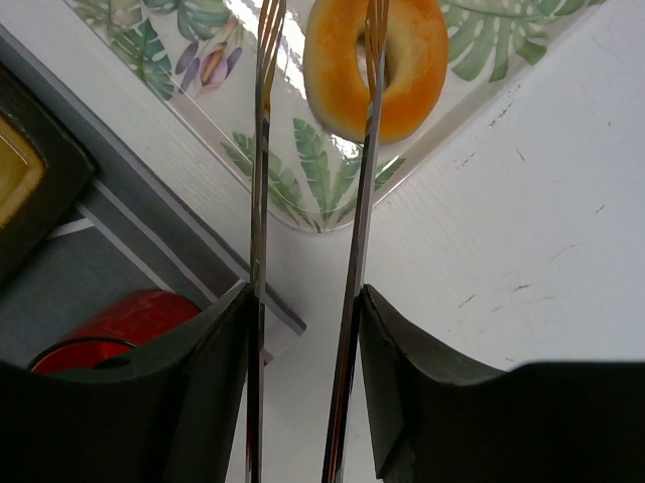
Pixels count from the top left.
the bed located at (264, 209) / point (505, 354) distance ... bed not visible
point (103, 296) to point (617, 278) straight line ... 0.382 m
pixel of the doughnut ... (414, 60)
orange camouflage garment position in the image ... no orange camouflage garment in view
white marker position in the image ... not in view
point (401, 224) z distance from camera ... 0.280 m
